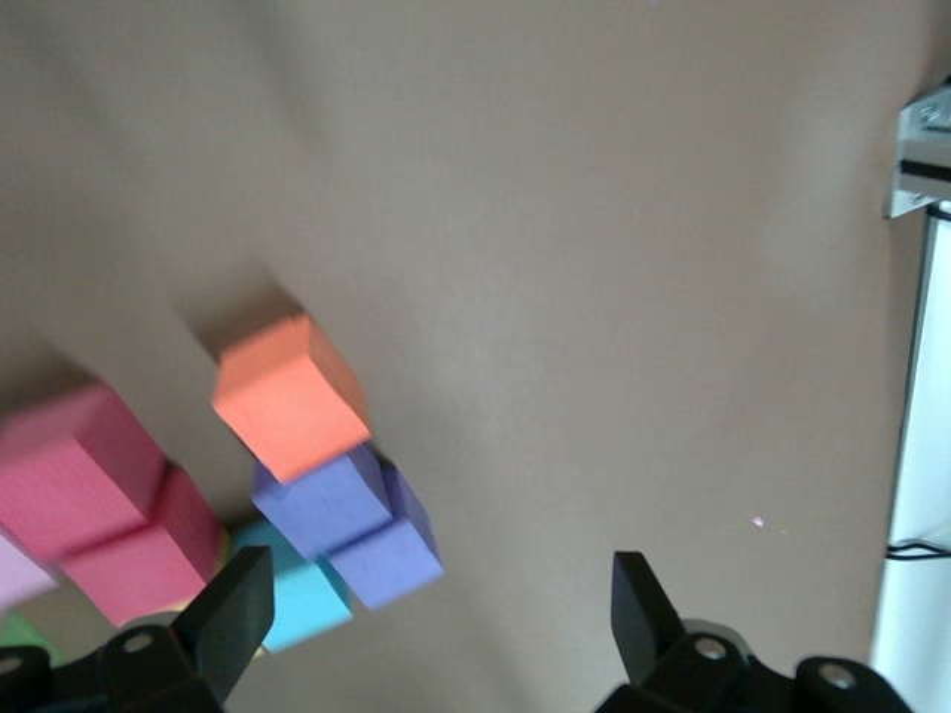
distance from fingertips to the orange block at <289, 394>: 16.9 cm
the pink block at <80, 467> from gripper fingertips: 23.5 cm
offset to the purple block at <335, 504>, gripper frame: 7.8 cm left, 3.9 cm down, 18.1 cm forward
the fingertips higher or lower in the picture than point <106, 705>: higher
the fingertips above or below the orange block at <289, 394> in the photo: below
